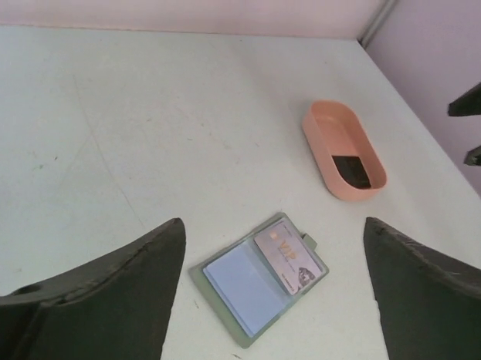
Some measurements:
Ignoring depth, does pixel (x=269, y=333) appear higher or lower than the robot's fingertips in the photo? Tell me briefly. Pixel (x=269, y=333) is lower in the photo.
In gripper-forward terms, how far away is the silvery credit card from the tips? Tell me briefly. 14.2 centimeters along the approach axis.
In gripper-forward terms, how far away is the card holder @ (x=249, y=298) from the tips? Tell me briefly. 6.3 centimeters along the approach axis.
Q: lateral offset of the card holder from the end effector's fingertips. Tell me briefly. Best guess: 3.0 centimeters left.
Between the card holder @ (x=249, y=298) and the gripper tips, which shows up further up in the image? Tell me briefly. In the image, the gripper tips appear further up.
